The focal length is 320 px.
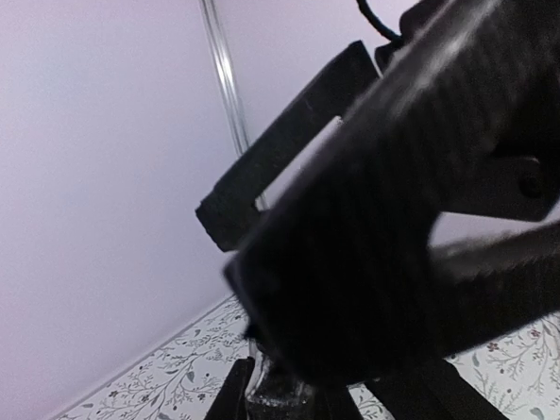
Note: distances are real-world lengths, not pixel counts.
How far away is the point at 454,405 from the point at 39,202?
0.662m

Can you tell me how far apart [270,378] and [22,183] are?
561 millimetres

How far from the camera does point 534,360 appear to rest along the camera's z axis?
0.312m

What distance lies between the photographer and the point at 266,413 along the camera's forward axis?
0.064m

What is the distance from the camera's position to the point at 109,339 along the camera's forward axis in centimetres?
53.3

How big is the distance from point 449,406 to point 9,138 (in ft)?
2.381

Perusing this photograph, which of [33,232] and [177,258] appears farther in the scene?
[177,258]

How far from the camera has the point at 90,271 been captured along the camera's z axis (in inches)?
20.31

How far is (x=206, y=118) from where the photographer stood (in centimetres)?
72.9

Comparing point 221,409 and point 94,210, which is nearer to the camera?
point 221,409

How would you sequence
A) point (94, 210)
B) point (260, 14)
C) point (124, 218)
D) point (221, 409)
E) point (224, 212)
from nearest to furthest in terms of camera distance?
point (221, 409) → point (224, 212) → point (94, 210) → point (124, 218) → point (260, 14)

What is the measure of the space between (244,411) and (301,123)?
0.081 meters

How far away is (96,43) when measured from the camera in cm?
51.0

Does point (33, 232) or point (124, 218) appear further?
point (124, 218)

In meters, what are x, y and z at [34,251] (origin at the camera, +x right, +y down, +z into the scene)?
(-0.419, 0.071, 0.437)

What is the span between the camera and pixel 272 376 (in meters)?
0.074

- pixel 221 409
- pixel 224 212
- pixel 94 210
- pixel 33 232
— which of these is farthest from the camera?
pixel 94 210

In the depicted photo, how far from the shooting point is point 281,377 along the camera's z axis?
7.4 centimetres

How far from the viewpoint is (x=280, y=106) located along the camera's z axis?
2.307ft

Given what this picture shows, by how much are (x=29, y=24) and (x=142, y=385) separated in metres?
0.692

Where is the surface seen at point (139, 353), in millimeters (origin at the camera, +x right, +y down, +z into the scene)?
(-291, 296, 576)

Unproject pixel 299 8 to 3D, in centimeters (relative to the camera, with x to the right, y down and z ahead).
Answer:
(4.1, -41.9, 58.1)

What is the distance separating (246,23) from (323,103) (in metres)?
0.710
